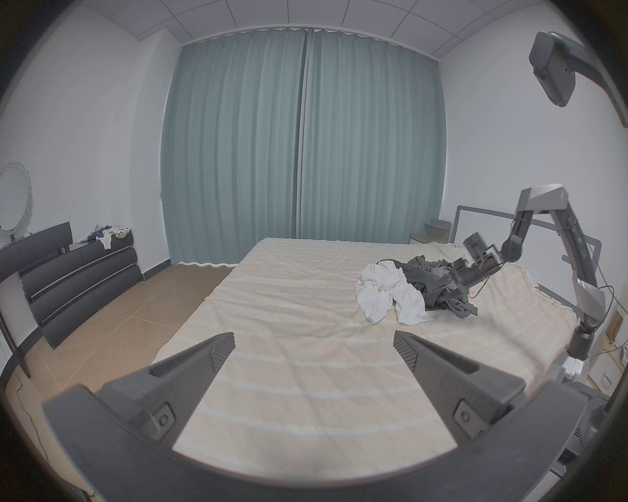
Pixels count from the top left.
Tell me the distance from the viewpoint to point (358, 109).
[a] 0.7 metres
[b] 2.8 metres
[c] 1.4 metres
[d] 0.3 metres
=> [c]
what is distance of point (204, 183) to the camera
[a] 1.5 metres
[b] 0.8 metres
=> [a]
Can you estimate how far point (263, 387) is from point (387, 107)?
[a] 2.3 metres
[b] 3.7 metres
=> [a]
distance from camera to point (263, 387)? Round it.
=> 0.3 metres
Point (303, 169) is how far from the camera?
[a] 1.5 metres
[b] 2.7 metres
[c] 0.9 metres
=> [a]
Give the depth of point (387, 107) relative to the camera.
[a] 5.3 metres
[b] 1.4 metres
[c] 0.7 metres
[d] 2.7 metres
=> [b]
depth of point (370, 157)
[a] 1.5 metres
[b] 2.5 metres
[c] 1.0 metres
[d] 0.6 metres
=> [a]
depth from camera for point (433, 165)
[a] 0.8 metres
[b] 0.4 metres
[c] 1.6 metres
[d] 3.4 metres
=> [c]
